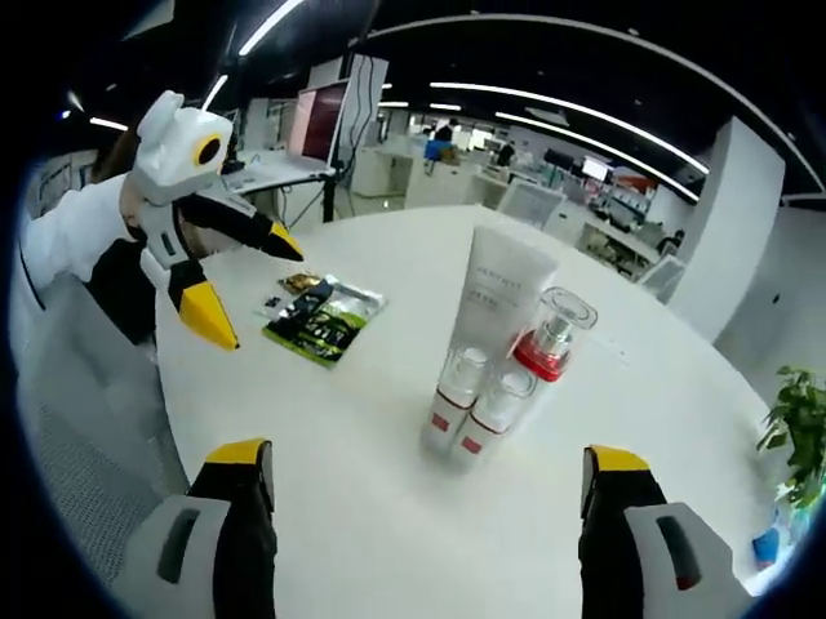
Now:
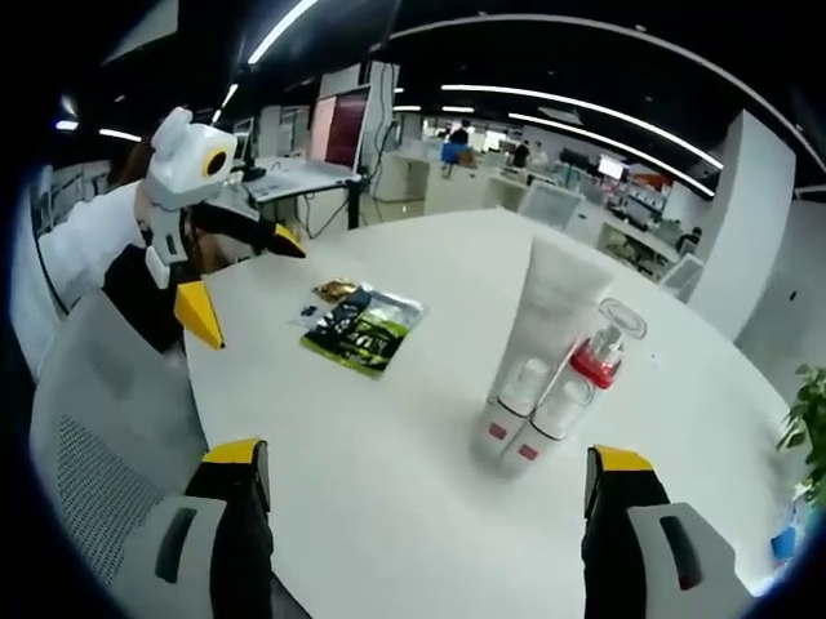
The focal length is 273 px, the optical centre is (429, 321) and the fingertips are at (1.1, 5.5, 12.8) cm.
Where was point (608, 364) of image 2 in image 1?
[554, 356]
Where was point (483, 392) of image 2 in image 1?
[433, 383]
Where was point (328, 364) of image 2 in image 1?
[287, 354]
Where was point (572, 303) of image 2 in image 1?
[515, 292]
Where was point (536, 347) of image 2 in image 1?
[479, 337]
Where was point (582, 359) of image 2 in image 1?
[526, 350]
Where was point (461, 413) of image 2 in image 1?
[413, 405]
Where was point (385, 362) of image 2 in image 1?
[340, 353]
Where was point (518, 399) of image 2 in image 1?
[458, 389]
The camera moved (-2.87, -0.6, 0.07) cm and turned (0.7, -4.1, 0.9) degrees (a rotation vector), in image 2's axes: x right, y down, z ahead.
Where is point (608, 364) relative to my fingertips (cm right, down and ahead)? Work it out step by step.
Match in image 1: (554, 356)
Lens distortion: too large to triangulate
Depth ≈ 15.6 cm
Right of the camera ≈ 12.2 cm
Down from the camera ≈ 2.9 cm
Offset = (right, down, depth) - fingertips = (12.2, 2.9, 15.6) - (1.1, 5.5, 12.8) = (11.1, -2.6, 2.8) cm
Would the fingertips close on that exact spot? no
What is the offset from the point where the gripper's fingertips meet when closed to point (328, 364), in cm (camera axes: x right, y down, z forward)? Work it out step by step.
Match in image 1: (287, 354)
Lens distortion: too large to triangulate
Depth ≈ 29.9 cm
Right of the camera ≈ -11.7 cm
Down from the camera ≈ 4.9 cm
Offset = (right, down, depth) - fingertips = (-11.7, 4.9, 29.9) - (1.1, 5.5, 12.8) = (-12.8, -0.6, 17.1) cm
Would the fingertips close on that exact spot? no
